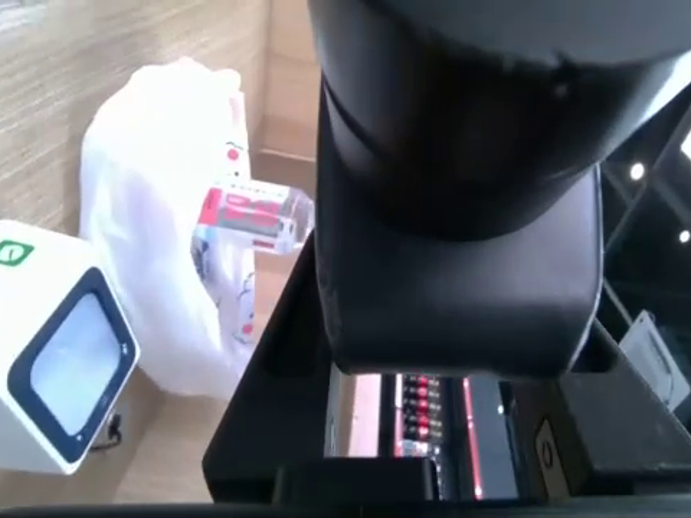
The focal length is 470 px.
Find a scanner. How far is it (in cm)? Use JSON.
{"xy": [25, 353], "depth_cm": 22.0}
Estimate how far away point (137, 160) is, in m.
0.319
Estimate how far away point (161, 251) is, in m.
0.346
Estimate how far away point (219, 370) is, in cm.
49.8
